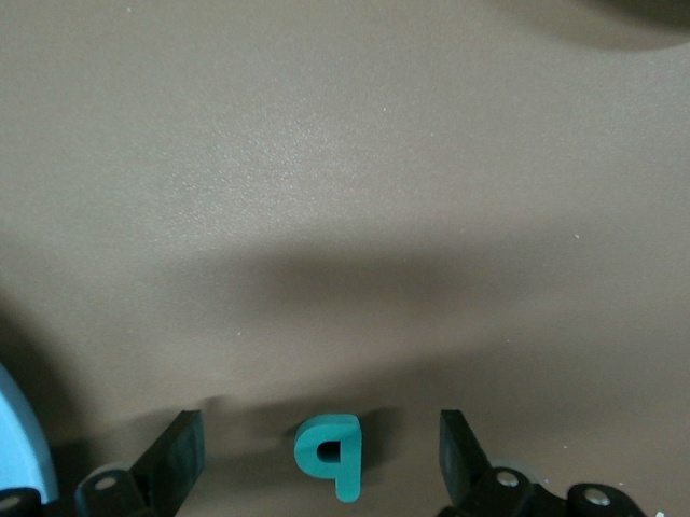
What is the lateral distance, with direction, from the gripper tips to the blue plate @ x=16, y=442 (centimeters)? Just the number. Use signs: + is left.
+9.3
